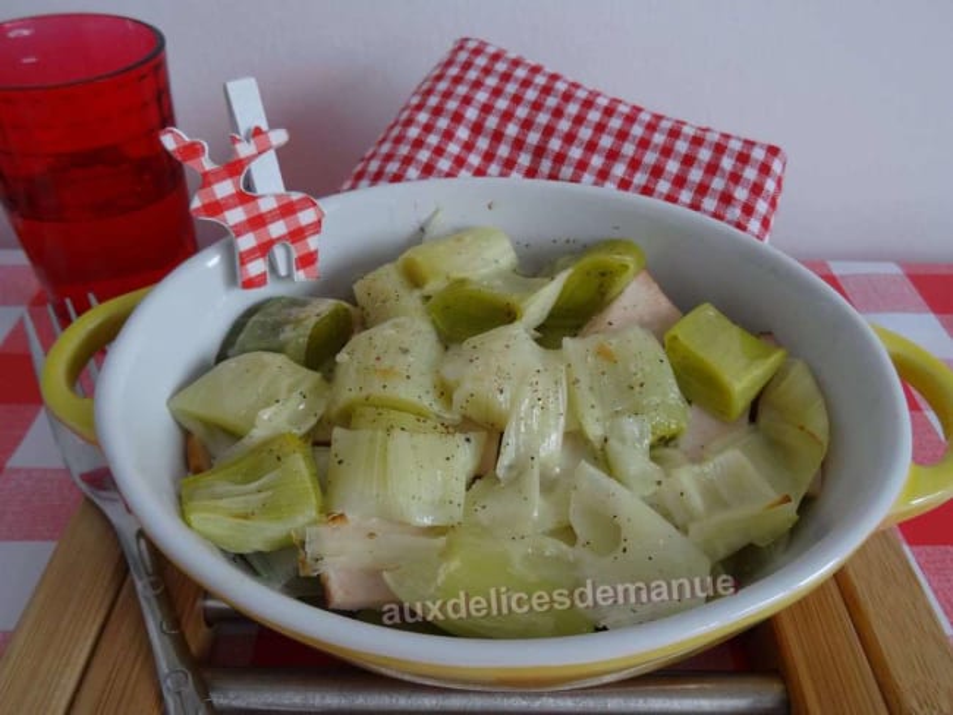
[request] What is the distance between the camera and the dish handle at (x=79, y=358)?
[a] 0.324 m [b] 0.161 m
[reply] a
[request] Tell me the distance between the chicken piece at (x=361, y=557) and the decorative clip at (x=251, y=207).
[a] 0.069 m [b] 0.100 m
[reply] b
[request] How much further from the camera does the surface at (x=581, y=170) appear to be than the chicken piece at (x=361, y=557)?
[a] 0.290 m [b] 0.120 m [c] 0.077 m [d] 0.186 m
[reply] b
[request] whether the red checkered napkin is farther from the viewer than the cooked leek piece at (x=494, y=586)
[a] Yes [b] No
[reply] a
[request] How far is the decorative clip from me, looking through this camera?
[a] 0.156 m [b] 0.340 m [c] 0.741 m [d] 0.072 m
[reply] b
